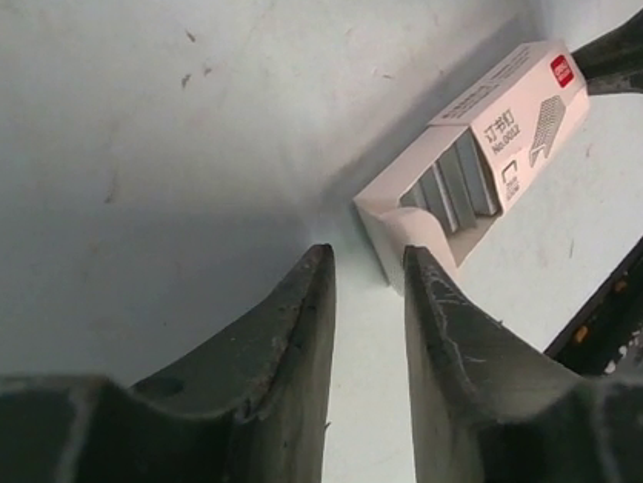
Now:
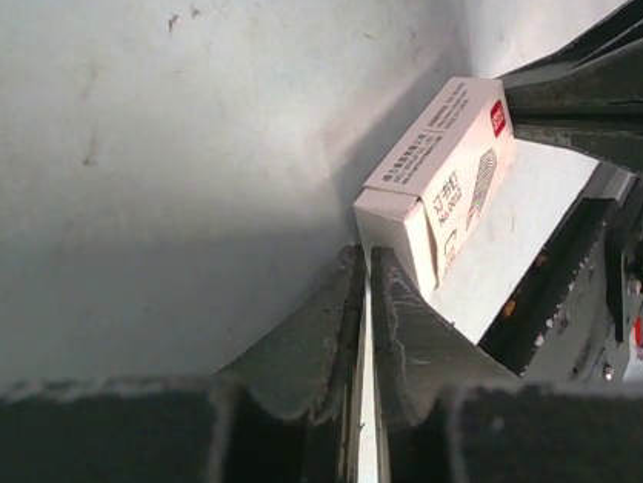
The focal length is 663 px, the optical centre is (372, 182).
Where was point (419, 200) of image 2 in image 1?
moved
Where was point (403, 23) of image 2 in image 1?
[429, 62]
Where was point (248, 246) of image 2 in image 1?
[263, 269]
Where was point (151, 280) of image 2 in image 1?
[168, 297]
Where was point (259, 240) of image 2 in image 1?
[273, 264]
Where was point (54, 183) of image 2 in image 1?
[80, 217]
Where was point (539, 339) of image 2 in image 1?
[610, 366]
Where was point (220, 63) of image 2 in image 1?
[232, 112]
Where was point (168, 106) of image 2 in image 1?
[182, 151]
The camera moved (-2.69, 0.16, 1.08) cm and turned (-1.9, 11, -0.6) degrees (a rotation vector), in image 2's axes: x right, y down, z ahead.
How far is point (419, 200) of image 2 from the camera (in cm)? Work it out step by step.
In image 1: it moved, so can't triangulate
Depth by eye ≈ 14.5 cm
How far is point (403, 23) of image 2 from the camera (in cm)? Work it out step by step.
In image 1: (429, 62)
Lens distortion: small
Corrected for the turn = (429, 62) rotated by (1.9, -11, 0.6) degrees = (303, 39)
Disparity in x = 303 - 403 = -100 px
Pixels from centre = 303 - 372 = -69 px
Depth = (focal length × move right - pixels from centre × move ahead) / disparity = (663 × (-2.69) - (-69) × 1.08) / (-100) = (-1783.47 - (-74.52)) / (-100) = -1708.95 / (-100) = 17.1 cm
